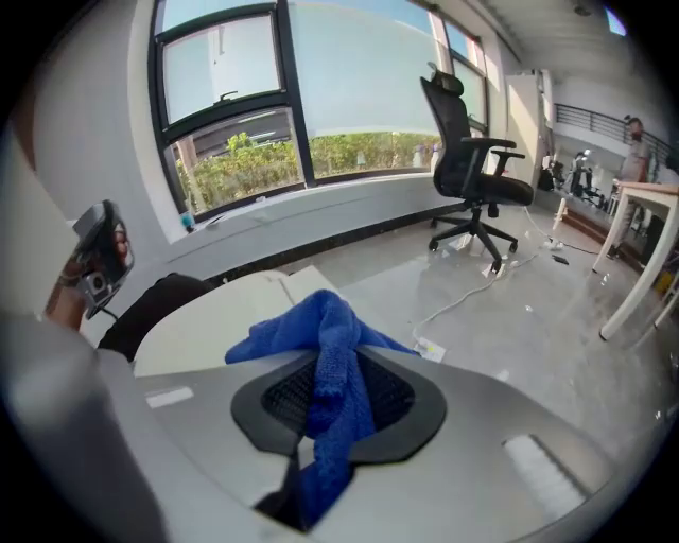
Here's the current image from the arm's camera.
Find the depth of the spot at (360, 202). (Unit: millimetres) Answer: 980 mm.
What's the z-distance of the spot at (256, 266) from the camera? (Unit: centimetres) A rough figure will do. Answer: 91 cm.
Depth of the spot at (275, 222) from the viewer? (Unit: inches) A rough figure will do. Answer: 33 in.
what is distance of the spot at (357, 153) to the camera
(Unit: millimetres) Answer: 1112 mm.
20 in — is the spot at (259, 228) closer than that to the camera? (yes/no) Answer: No.
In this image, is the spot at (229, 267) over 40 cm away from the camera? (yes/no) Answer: Yes.
